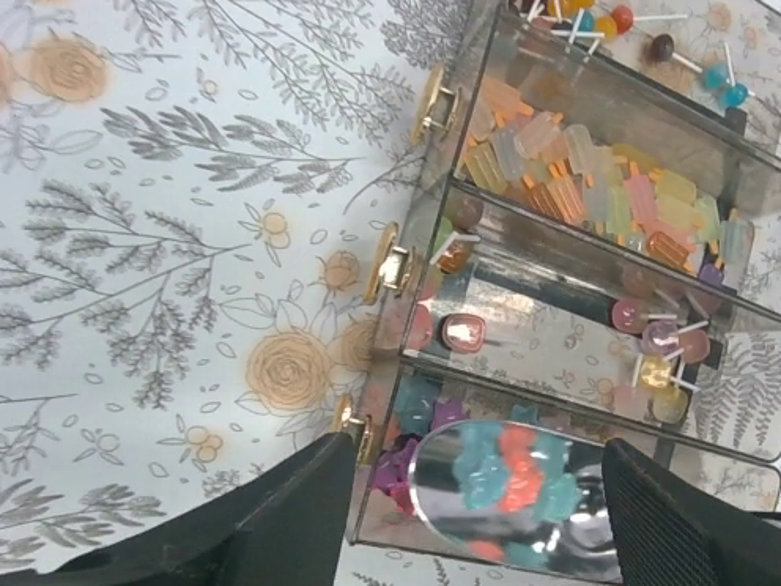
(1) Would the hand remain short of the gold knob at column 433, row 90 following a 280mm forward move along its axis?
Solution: nope
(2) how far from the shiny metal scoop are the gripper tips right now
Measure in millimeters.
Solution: 127mm
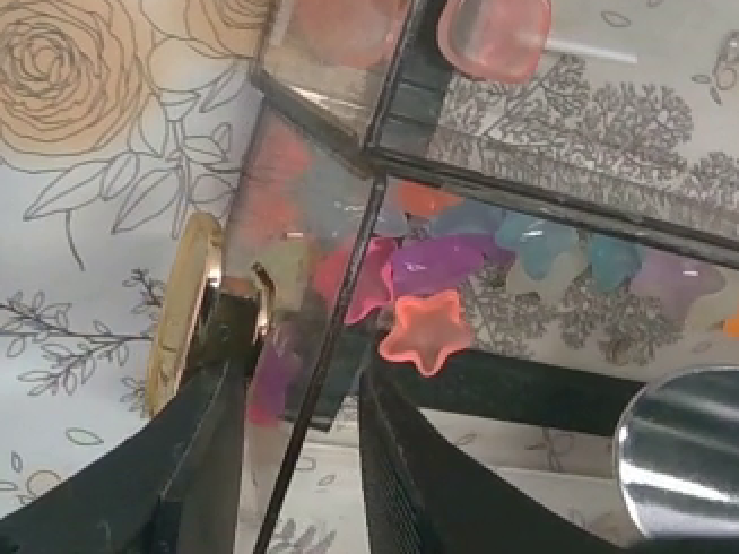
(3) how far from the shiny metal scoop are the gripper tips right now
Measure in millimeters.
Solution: 106mm
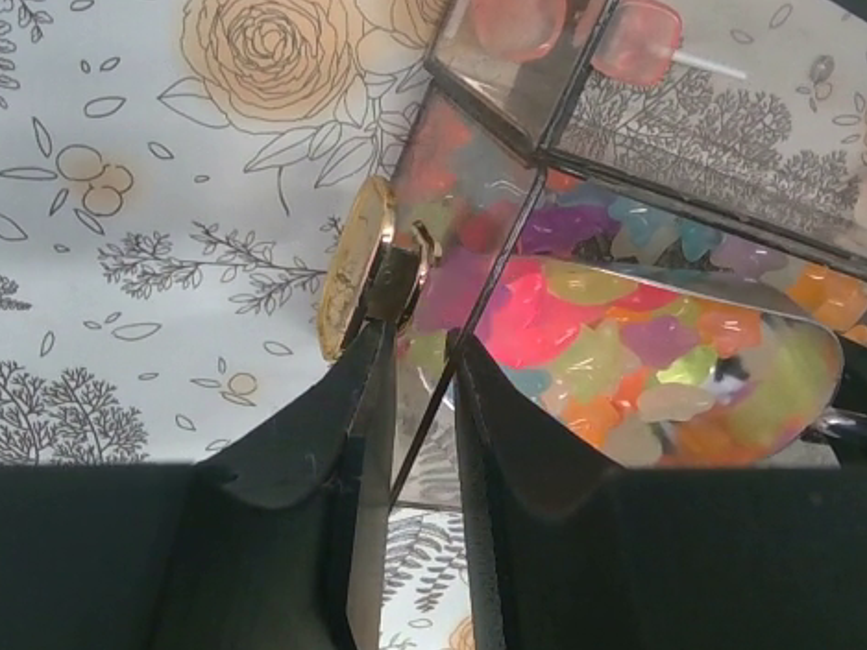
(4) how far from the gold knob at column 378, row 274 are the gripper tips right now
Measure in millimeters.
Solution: 16mm
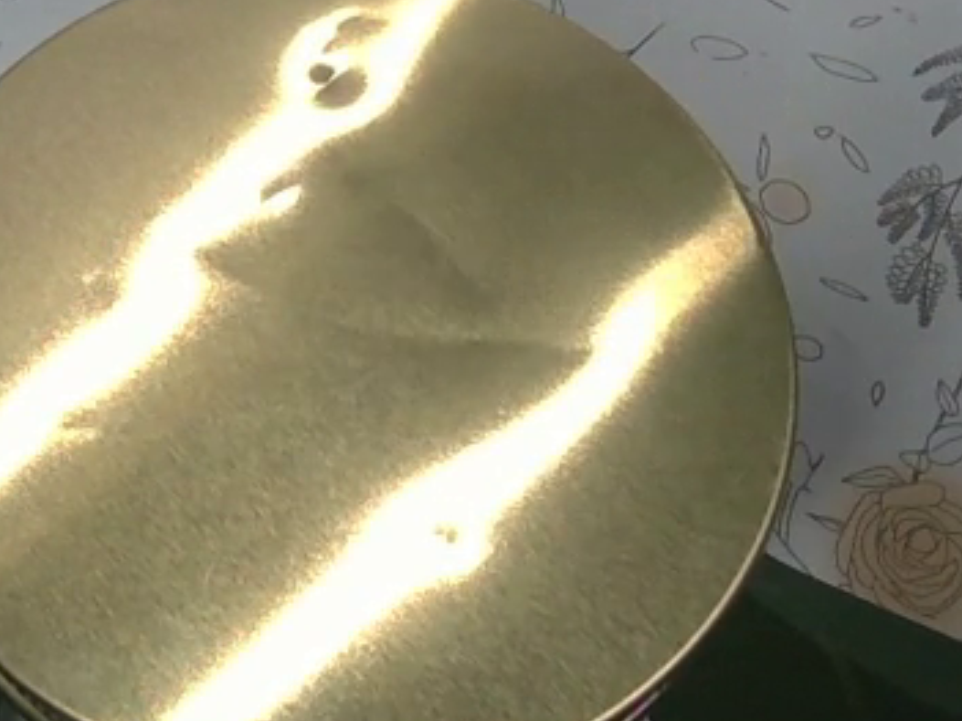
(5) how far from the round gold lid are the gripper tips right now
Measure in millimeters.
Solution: 63mm
